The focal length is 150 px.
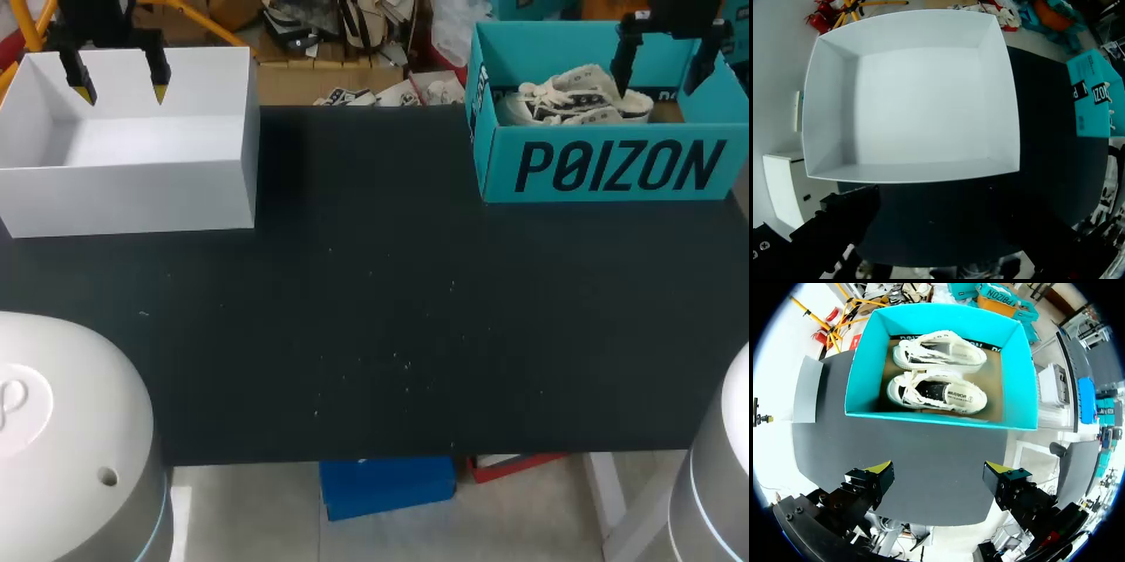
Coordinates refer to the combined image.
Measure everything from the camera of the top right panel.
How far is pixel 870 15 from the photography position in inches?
40.22

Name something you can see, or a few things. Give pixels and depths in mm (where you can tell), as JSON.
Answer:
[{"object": "teal shoebox", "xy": [1095, 96]}, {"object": "white box", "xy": [830, 110], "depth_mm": 277}]

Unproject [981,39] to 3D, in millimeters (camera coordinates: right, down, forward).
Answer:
(106, -240, 292)

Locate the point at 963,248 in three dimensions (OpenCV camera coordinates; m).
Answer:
(0.078, 0.328, 0.361)

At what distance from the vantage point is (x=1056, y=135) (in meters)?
0.364

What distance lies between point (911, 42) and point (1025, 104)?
1.110 ft

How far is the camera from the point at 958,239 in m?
0.358

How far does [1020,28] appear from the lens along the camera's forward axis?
112.1cm

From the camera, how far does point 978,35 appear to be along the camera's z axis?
0.912 feet

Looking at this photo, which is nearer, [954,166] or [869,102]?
[954,166]

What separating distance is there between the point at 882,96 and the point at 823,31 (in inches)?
54.87

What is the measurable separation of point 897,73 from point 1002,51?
24.5cm

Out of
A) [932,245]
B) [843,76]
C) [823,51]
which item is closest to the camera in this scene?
[823,51]

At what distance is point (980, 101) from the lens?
1.135 feet

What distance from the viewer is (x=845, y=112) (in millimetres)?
329

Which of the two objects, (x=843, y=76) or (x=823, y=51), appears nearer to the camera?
(x=823, y=51)

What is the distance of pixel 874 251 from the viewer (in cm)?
34.9

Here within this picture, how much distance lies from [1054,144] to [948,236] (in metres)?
0.416
